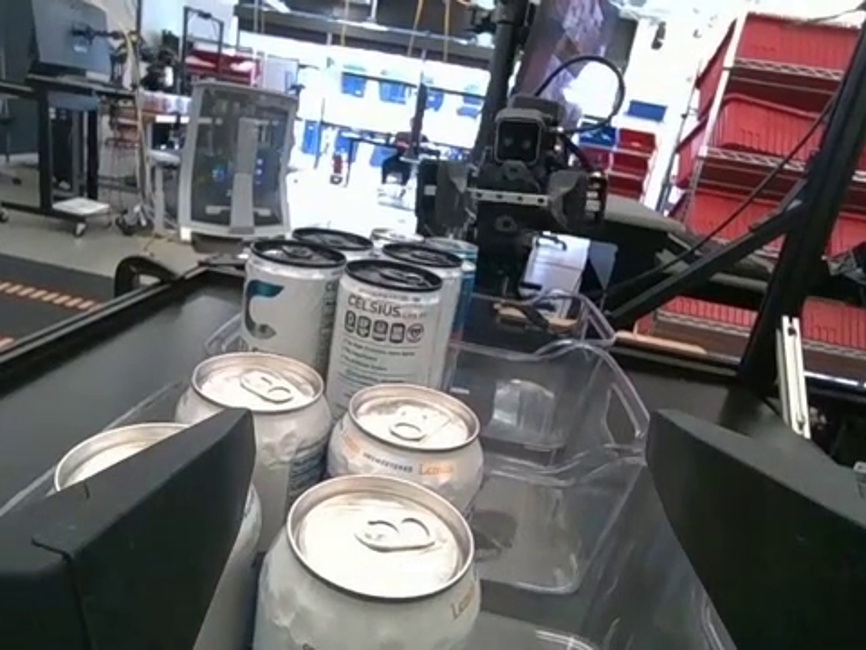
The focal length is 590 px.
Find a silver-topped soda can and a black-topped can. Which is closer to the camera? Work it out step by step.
Silver-topped soda can: pixel (367, 587), depth ~ 15.0 cm
Black-topped can: pixel (383, 345), depth ~ 29.6 cm
Comparison: 15.0 < 29.6
Answer: silver-topped soda can
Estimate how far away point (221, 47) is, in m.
4.109
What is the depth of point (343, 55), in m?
4.160
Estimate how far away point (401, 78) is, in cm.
414.6
